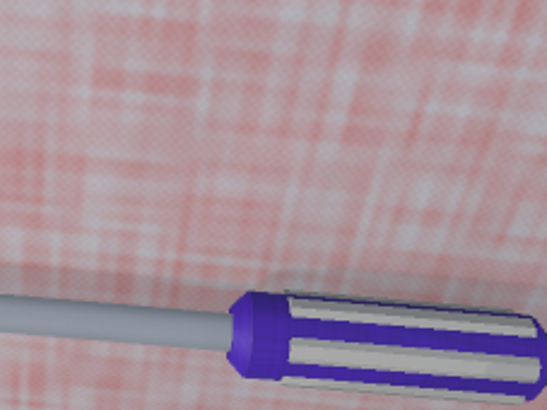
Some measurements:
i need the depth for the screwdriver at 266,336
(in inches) I'd estimate 5.4 in.
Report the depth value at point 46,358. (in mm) Roughly 152 mm.
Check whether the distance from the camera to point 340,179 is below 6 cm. No.
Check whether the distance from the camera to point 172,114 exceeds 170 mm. No.
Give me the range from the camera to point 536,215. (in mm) It's about 149 mm away.
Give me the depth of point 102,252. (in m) That's 0.141 m.
